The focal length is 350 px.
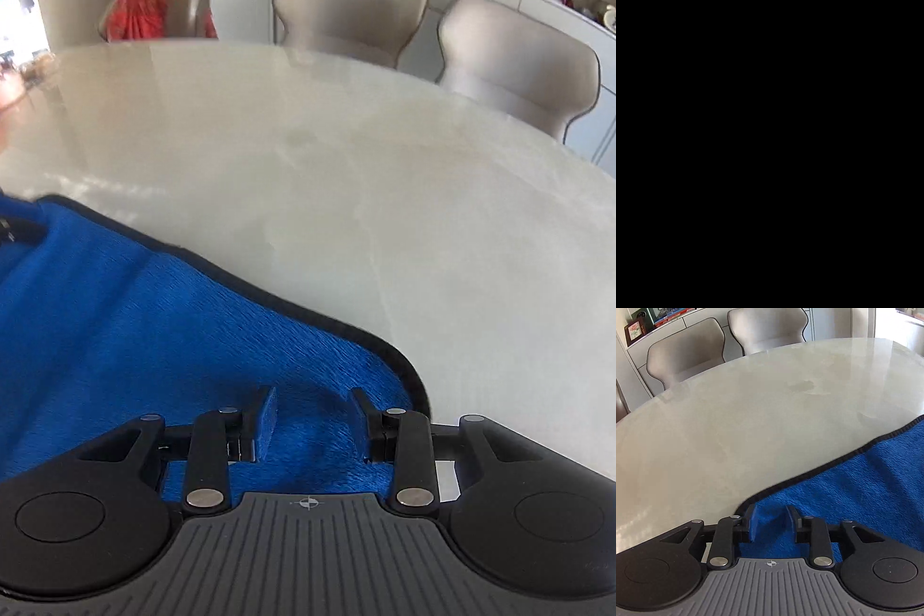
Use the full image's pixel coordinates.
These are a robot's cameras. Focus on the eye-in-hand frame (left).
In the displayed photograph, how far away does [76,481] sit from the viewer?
0.052 meters

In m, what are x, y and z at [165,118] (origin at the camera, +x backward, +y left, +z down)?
(-0.312, 0.149, -0.198)

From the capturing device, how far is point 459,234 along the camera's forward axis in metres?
0.236

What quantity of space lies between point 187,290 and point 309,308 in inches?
2.72

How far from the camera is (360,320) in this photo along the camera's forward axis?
7.75 inches

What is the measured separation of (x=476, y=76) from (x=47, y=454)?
1048mm

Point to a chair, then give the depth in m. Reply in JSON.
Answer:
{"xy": [522, 80], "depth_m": 0.631}

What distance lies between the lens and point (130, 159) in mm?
273

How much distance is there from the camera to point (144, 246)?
206mm

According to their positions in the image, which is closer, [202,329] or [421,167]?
[202,329]

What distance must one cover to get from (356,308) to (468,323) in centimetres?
7.0

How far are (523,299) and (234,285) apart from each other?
0.187 meters

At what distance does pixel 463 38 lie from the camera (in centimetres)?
63.4

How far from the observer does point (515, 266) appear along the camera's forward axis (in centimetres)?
22.4

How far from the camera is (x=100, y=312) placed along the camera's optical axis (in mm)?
177

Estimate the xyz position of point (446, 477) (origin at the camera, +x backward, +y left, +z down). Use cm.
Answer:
(-14.1, -6.4, 7.8)

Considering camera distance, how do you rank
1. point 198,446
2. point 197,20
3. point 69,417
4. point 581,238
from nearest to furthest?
point 198,446, point 69,417, point 581,238, point 197,20

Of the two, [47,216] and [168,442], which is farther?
[47,216]
